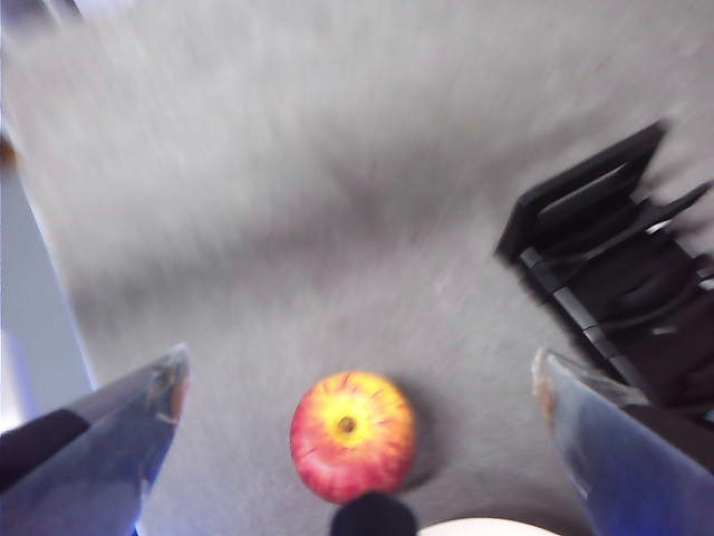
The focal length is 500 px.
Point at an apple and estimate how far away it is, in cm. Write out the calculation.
Location: (354, 433)
Opposite edges: (353, 371), (353, 498)
Span in pixels = 498 - 371 = 127 px
Actual span ≈ 6.5 cm
Distance = focal length × actual span / span in pixels = 500 × 6.5 / 127 = 25.6 cm
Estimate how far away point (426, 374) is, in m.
0.342
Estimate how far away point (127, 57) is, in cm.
50.4
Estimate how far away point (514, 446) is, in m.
0.318
